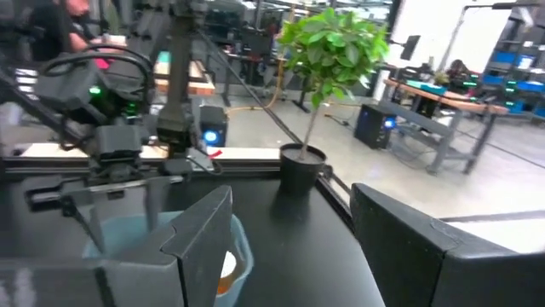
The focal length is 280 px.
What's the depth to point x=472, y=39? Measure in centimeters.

Approximately 352.6 centimeters.

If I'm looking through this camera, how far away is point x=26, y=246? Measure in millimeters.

Approximately 424 millimeters.

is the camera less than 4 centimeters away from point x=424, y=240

No.

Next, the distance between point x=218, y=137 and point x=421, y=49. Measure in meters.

Approximately 3.403 meters.

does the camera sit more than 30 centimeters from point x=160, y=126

Yes.

